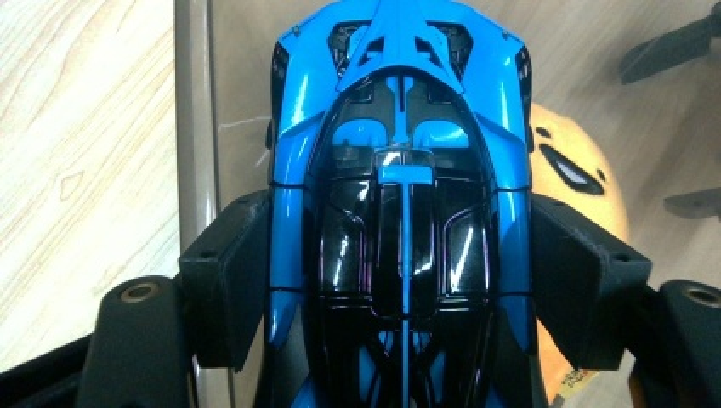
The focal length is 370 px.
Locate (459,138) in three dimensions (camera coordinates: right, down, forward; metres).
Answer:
(0.024, -0.016, 0.089)

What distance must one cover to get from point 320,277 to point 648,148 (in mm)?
233

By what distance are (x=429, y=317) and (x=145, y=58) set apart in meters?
0.254

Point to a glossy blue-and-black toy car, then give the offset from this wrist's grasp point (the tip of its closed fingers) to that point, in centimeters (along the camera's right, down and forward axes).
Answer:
(400, 211), offset (-0.1, -0.5, -3.0)

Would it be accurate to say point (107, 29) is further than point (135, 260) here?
Yes

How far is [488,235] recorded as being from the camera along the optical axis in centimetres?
8.5

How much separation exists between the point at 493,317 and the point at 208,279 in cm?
6.0

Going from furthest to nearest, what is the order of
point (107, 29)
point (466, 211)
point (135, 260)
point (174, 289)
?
point (107, 29) → point (135, 260) → point (466, 211) → point (174, 289)

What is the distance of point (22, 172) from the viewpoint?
0.751ft

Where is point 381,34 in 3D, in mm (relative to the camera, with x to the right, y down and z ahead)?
(6, -43, 93)

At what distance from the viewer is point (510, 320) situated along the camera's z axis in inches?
3.24

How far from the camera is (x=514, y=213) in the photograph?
0.285 feet

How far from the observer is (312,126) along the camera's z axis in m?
0.090

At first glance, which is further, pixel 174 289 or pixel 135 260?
pixel 135 260

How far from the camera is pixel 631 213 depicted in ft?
0.699

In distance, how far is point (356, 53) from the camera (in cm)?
9.2

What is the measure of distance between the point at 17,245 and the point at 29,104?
0.091m

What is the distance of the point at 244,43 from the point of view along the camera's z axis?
0.782 ft
